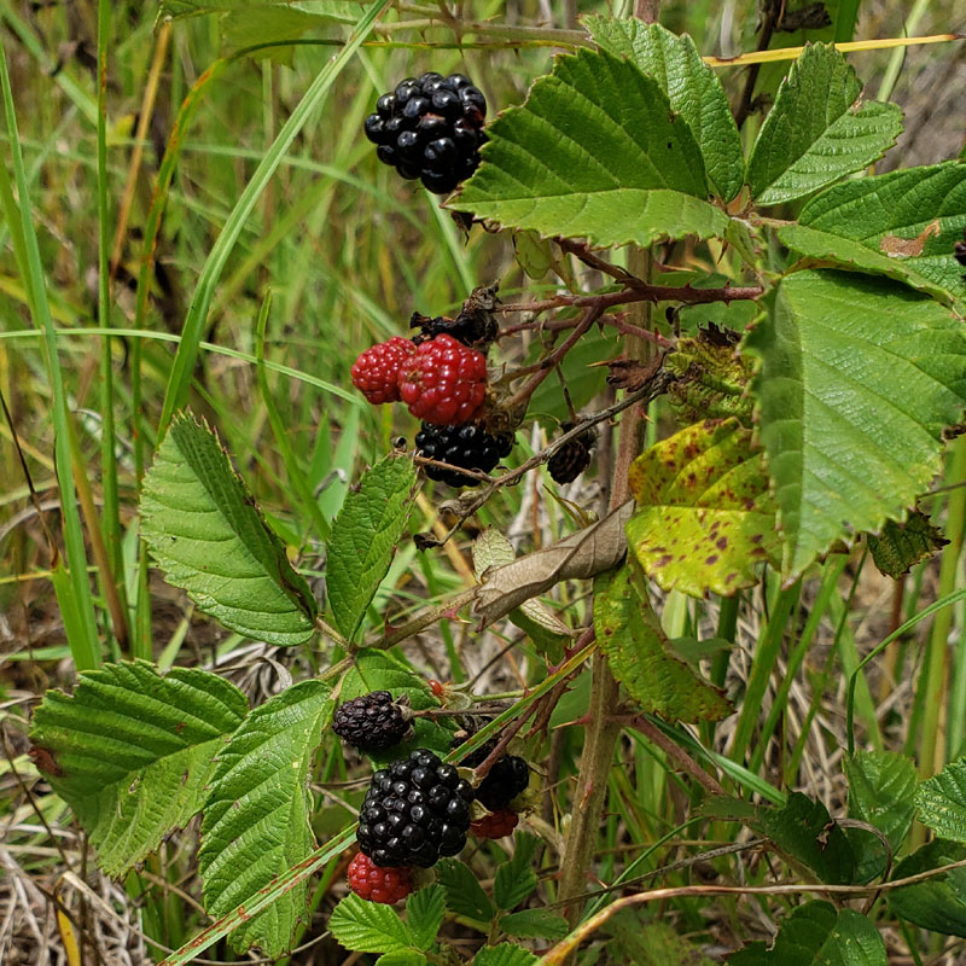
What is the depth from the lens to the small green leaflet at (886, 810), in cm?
56.2
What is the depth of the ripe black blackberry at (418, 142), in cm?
50.8
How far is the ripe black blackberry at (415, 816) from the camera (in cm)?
52.0
